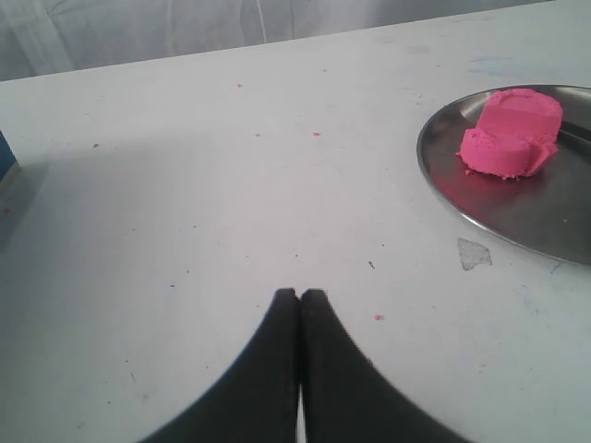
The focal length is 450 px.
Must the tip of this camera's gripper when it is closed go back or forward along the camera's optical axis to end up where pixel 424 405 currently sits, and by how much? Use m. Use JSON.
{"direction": "forward", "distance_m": 0.125}

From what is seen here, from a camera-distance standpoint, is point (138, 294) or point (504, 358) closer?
point (504, 358)

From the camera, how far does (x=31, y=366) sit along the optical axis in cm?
28.3

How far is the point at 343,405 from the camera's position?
2.68 inches

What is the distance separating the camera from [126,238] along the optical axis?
36.7cm

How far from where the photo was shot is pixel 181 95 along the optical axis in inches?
22.67

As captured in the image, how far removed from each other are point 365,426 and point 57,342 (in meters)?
0.29

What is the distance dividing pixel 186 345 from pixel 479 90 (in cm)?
41.8

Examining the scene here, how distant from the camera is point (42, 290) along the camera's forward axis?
0.33 m

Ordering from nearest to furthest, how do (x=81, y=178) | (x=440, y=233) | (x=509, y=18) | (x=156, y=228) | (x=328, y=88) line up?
(x=440, y=233), (x=156, y=228), (x=81, y=178), (x=328, y=88), (x=509, y=18)

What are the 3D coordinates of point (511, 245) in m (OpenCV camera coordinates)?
(0.156, 0.032, 0.331)

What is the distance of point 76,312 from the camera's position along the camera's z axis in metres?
0.31

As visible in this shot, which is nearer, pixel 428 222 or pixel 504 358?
pixel 504 358

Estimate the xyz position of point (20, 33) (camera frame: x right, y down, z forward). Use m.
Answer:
(-0.426, -0.261, 0.715)

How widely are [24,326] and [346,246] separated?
0.746 feet

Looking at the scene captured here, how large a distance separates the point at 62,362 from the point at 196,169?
0.21 metres

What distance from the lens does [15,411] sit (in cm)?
26.1

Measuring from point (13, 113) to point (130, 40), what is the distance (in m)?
0.23

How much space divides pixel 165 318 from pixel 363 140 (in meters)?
0.26

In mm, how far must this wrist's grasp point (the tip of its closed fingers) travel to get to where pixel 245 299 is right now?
196

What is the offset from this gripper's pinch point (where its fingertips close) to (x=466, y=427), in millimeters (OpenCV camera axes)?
(86, 84, 115)

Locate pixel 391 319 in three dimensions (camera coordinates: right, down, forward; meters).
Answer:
(0.061, 0.075, 0.288)

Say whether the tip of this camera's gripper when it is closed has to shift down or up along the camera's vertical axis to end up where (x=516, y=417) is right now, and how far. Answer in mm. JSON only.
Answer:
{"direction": "down", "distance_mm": 80}

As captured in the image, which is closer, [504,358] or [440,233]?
[504,358]

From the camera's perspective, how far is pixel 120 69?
66.7 centimetres

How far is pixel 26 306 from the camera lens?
1.051ft

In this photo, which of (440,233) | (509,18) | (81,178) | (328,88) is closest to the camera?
(440,233)
